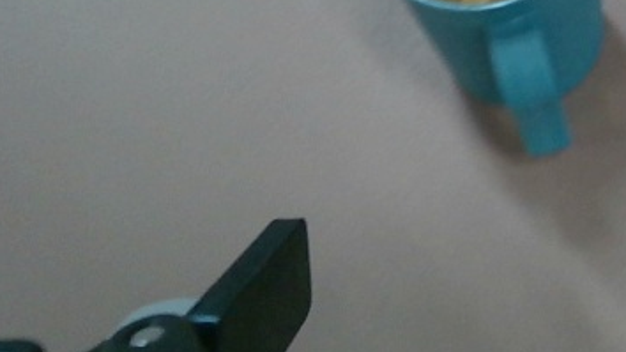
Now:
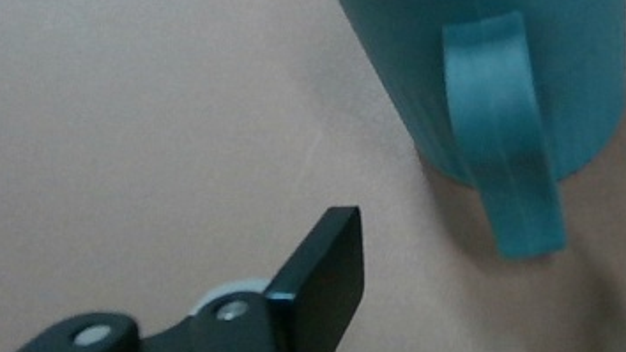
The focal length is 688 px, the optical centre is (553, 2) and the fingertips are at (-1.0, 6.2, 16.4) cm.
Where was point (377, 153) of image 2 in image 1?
[427, 87]
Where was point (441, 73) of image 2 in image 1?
[486, 54]
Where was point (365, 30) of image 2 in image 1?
[423, 23]
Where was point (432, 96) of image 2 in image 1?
[476, 64]
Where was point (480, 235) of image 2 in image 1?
[513, 141]
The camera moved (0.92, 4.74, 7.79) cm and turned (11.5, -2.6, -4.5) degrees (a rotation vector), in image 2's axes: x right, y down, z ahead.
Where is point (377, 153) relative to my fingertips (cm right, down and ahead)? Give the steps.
Match in image 1: (427, 87)
Lens distortion: small
With the camera's turn undone = (427, 87) rotated by (-11.5, 2.6, 4.5) degrees = (442, 222)
Parallax in y = 222 - 153 = 69 px
Pixels from centre = 222 - 2 = 220 px
Depth = (focal length * move down - pixels from centre * move ahead) / parallax = (688 * 4.74 - 220 * 7.79) / 69 = (3261.12 - 1713.8) / 69 = 1547.32 / 69 = 22.4 cm
Right of the camera = (x - centre x) * depth / focal length = (377 - 553) * 22.4 / 688 = -5.7 cm
Down from the camera = (y - centre y) * depth / focal length = (153 - 2) * 22.4 / 688 = 4.9 cm
From the fingertips = (right, down, depth) - fingertips = (-5.7, 4.9, 22.4) - (-1.0, 6.2, 16.4) = (-4.7, -1.3, 6.0) cm
Between the fingers? no
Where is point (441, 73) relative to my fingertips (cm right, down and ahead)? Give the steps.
Match in image 1: (486, 54)
Lens distortion: small
With the camera's turn undone = (486, 54) rotated by (-11.5, 2.6, 4.5) degrees = (506, 192)
Parallax in y = 192 - 73 = 119 px
Pixels from centre = 192 - 2 = 190 px
Depth = (focal length * move down - pixels from centre * move ahead) / parallax = (688 * 4.74 - 190 * 7.79) / 119 = (3261.12 - 1480.1) / 119 = 1781.02 / 119 = 15.0 cm
Right of the camera = (x - centre x) * depth / focal length = (441 - 553) * 15.0 / 688 = -2.4 cm
Down from the camera = (y - centre y) * depth / focal length = (73 - 2) * 15.0 / 688 = 1.5 cm
From the fingertips = (right, down, depth) - fingertips = (-2.4, 1.5, 15.0) - (-1.0, 6.2, 16.4) = (-1.4, -4.7, -1.4) cm
Between the fingers? no
